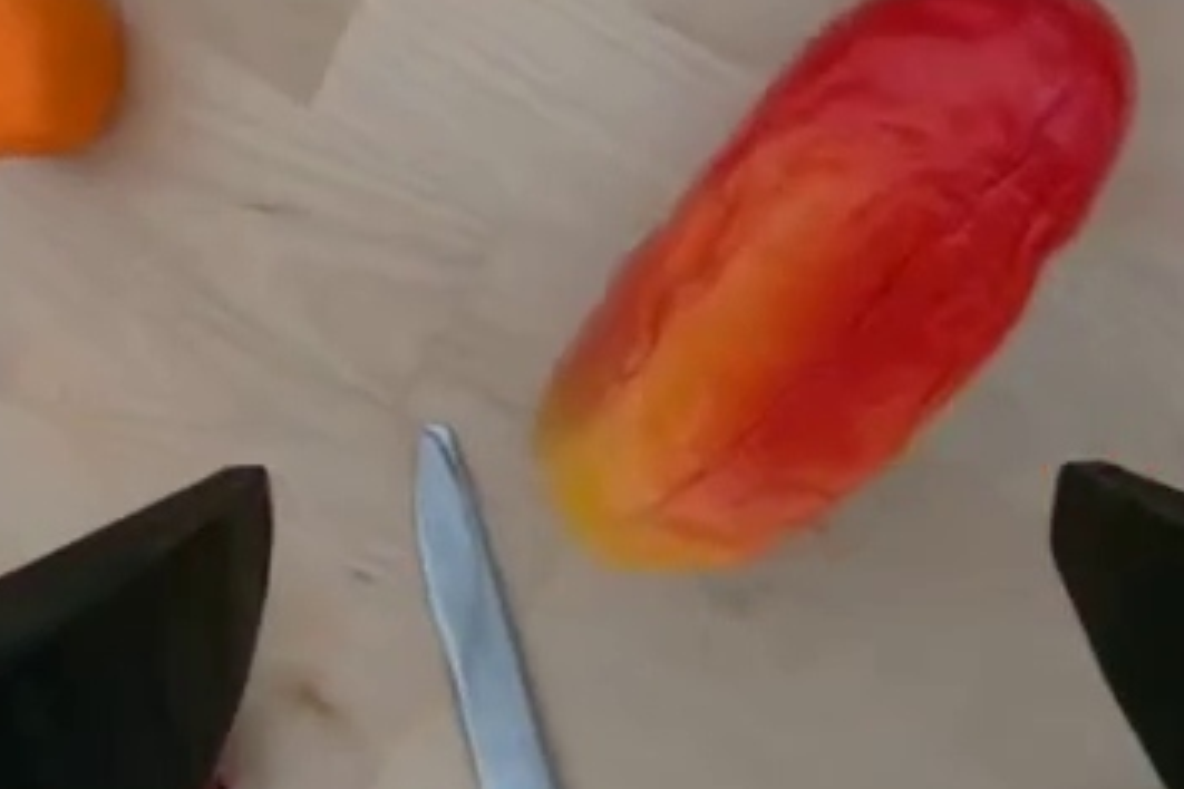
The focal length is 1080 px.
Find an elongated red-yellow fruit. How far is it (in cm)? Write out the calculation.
Position in the image: (837, 269)
Endpoints: (710, 164), (968, 376)
Apparent size = √((968 - 710)² + (376 - 164)²) = 334 px
Actual size ≈ 4.8 cm
Distance from the camera = focal length × actual size / apparent size = 1080 × 4.8 / 334 = 15.5 cm
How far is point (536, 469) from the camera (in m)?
0.221
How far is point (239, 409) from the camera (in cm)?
23.4
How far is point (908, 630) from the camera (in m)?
0.207
